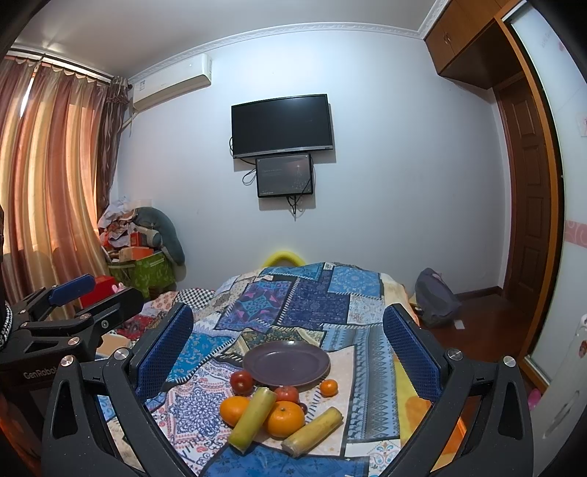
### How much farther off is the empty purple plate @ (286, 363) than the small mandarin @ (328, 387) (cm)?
about 11 cm

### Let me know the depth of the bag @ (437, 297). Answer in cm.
about 134 cm

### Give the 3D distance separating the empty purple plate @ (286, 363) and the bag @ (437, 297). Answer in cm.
about 139 cm

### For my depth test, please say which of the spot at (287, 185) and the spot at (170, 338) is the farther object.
the spot at (287, 185)

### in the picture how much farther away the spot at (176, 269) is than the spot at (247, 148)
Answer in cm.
about 32 cm

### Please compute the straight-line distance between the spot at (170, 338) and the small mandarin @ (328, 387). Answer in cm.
about 36 cm

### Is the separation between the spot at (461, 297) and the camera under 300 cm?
yes

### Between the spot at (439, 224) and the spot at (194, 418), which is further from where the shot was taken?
the spot at (439, 224)

